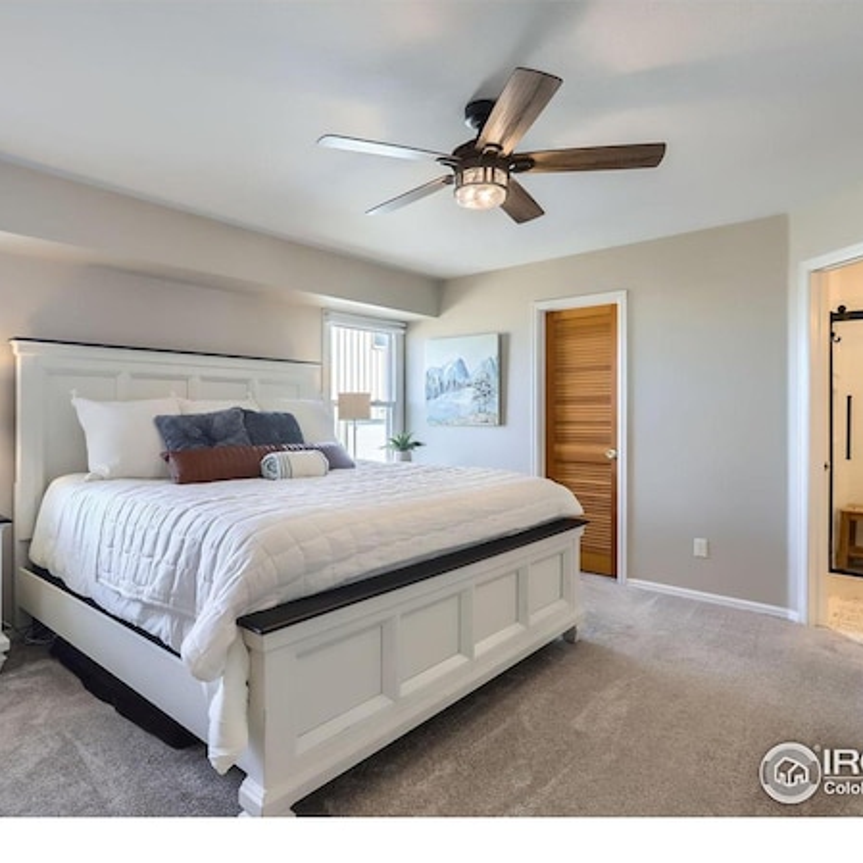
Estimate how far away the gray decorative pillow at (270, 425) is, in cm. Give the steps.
Endpoints: (245, 427), (301, 429)
Real size ~ 34.1 cm
Size in the image = sqrt((301 - 245)**2 + (429 - 427)**2) = 56 px
Focal length ~ 570 px
Depth = focal length * real size / size in the image = 570 * 34.1 / 56 = 347.1 cm
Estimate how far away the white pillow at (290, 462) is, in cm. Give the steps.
Endpoints: (260, 468), (329, 462)
Real size ~ 36.4 cm
Size in the image = sqrt((329 - 260)**2 + (468 - 462)**2) = 69 px
Depth = focal length * real size / size in the image = 570 * 36.4 / 69 = 300.7 cm
